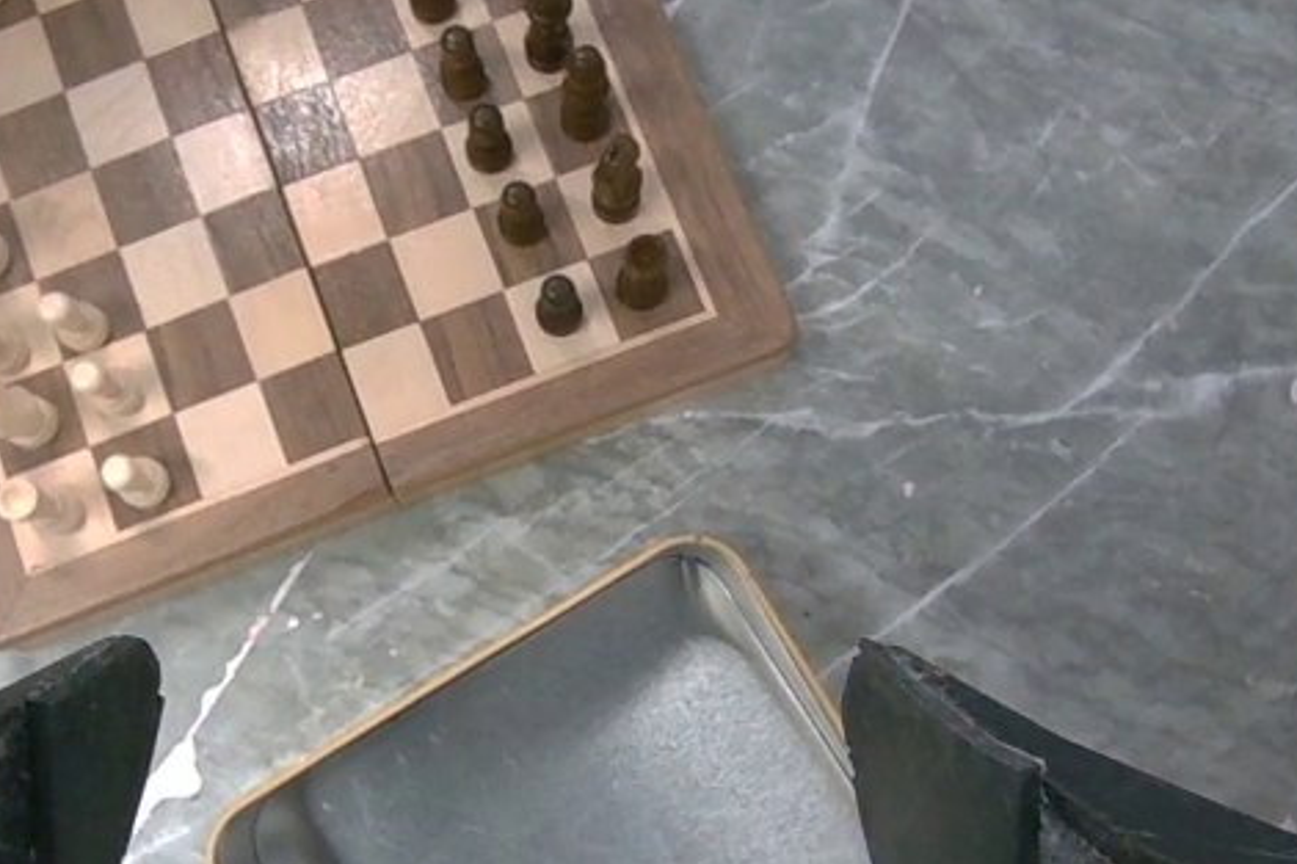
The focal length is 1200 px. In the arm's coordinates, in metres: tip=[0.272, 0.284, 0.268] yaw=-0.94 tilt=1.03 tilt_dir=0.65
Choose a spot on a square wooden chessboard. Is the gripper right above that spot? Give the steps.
Square wooden chessboard: pixel (200, 122)
Where the gripper would land: (553, 698)
Error right in the picture ≈ -0.120 m
Error up in the picture ≈ 0.194 m
Picture right, in the arm's axes = (cos(yaw), sin(yaw)) = (cos(-0.94), sin(-0.94)) = (0.590, -0.808)
Picture up, in the arm's axes = (-sin(yaw), cos(yaw)) = (0.808, 0.590)
Move = error right · picture right + error up · picture up = -0.120 · (0.590, -0.808) + 0.194 · (0.808, 0.590) = (0.086, 0.211) m
Target = tip + move = (0.272, 0.284) + (0.086, 0.211) = (0.358, 0.495) m
Distance to move = √(0.086² + 0.211²) = 0.228 m
Lined up (within 0.02 m)? 0.228 ≥ 0.02, so no
